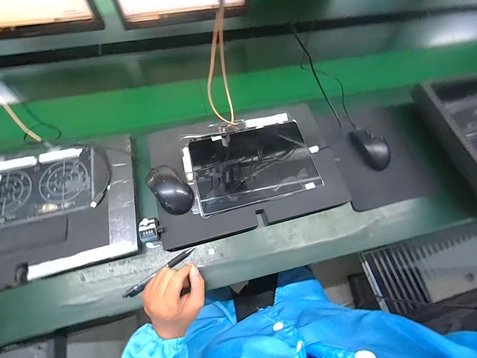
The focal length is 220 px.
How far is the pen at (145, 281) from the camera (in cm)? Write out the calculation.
Edges: (123, 297), (195, 248)
Real size across the view ≈ 16.2 cm
Apparent size = √((195 - 123)² + (297 - 248)²) = 87 px
Distance from the camera = focal length × real size / apparent size = 220 × 16.2 / 87 = 41.0 cm
